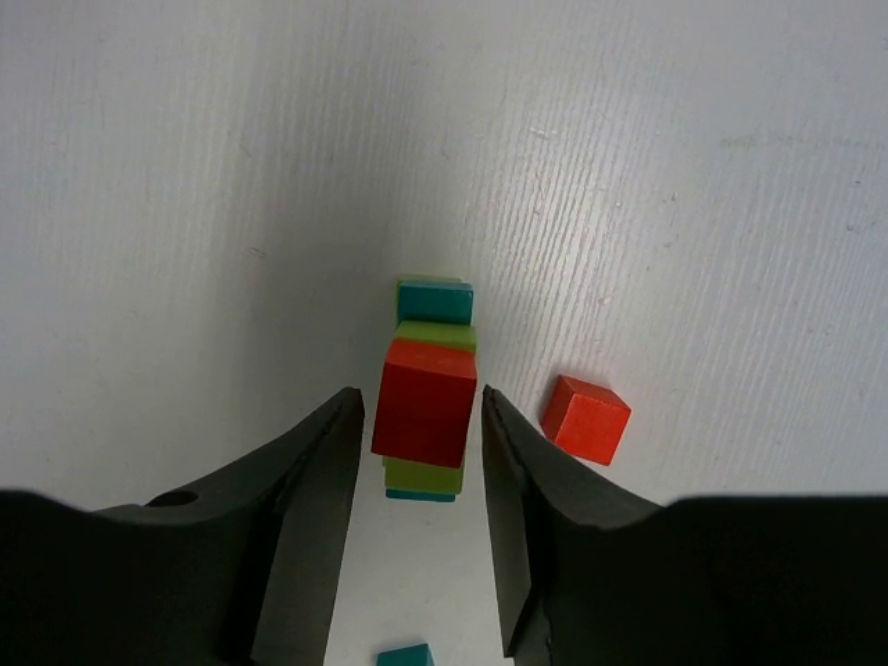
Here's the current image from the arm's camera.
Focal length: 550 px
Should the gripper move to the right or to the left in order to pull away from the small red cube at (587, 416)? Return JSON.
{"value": "left"}
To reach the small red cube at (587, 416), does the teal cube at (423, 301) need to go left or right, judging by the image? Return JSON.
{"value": "right"}
